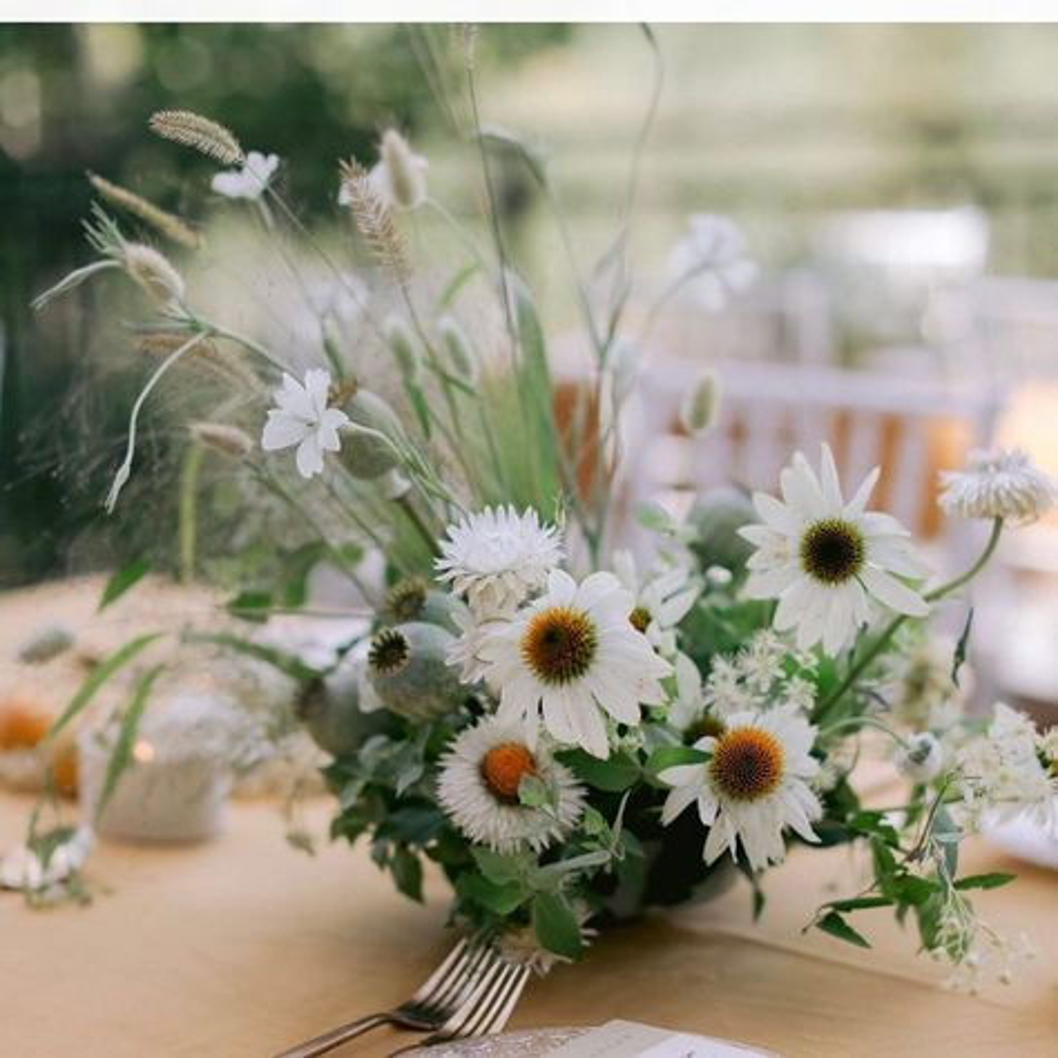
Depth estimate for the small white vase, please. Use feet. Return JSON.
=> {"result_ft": 4.8}
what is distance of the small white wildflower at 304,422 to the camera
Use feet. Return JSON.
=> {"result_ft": 3.8}
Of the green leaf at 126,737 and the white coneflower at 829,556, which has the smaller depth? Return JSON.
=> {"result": "white coneflower"}
